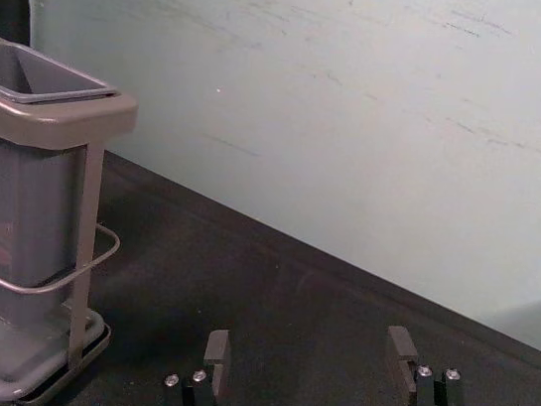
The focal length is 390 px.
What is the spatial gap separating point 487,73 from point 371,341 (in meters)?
0.452

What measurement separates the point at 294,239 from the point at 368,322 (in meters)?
0.118

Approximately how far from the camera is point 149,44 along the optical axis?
71.6 centimetres

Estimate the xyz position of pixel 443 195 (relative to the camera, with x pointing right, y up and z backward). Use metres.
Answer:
(0.288, 0.013, -0.643)

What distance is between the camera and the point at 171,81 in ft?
2.392

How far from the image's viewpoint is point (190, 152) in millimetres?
771

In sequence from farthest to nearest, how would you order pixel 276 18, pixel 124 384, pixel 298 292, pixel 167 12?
pixel 167 12
pixel 276 18
pixel 298 292
pixel 124 384

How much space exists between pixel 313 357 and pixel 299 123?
463mm

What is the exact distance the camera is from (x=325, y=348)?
0.999 feet

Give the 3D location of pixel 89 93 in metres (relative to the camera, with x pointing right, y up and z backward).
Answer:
(-0.074, 0.045, -0.162)

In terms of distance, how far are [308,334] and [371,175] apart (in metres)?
0.415

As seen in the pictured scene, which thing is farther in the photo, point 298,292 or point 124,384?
point 298,292

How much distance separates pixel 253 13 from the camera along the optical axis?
2.088 feet

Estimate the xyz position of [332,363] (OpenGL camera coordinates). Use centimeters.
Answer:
(4.7, -12.1, -29.5)

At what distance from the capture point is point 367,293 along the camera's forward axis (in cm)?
37.7

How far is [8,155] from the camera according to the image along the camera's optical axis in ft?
0.490

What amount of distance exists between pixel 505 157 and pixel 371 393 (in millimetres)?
474

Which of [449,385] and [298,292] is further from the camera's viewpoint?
[298,292]

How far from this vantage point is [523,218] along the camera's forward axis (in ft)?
2.015

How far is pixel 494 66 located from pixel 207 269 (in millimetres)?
505

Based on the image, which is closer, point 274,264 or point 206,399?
point 206,399

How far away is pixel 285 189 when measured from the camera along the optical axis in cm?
73.4

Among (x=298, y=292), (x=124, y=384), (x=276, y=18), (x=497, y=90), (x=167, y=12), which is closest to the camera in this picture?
(x=124, y=384)
